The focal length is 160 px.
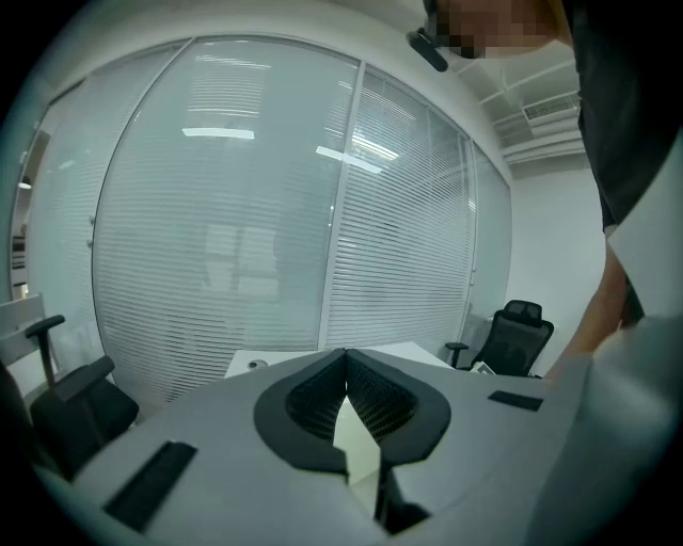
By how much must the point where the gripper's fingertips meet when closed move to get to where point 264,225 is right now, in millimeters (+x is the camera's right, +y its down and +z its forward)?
(-273, -211, 389)

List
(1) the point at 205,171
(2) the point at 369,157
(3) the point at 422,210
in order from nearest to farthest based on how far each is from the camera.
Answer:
(1) the point at 205,171, (2) the point at 369,157, (3) the point at 422,210

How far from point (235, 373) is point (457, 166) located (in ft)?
5.113

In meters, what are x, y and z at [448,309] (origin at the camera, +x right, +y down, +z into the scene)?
(0.677, 0.241, 0.913)

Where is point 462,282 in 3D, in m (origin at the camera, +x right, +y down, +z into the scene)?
(0.807, 0.066, 0.943)

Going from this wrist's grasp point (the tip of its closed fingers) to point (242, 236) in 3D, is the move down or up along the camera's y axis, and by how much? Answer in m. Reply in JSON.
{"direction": "up", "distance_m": 0.173}

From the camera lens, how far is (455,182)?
83.1 cm

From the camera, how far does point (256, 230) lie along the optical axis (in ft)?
1.611

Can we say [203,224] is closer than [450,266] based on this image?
Yes

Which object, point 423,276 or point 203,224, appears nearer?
point 203,224

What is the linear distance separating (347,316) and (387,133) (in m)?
0.883

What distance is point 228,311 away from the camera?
480 mm

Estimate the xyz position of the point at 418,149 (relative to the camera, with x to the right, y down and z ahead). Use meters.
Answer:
(0.411, -0.667, 0.702)

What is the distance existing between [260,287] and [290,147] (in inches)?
20.41

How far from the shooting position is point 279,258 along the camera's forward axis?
53.2 centimetres

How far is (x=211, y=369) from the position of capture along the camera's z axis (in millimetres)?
458

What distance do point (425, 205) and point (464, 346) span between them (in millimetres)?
975

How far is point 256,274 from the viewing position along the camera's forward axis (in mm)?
508

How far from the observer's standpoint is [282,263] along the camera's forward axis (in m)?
0.538

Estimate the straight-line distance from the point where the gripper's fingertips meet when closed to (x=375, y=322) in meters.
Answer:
0.637

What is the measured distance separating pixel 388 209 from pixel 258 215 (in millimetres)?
524

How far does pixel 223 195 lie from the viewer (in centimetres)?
42.9

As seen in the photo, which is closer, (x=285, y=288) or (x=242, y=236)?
(x=242, y=236)

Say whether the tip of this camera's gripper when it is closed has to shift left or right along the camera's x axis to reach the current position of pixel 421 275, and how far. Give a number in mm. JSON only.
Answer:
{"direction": "right", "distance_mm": 391}

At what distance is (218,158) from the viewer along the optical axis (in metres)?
0.396

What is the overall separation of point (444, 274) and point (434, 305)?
19.0 centimetres

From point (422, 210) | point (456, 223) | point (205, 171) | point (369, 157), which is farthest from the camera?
point (456, 223)
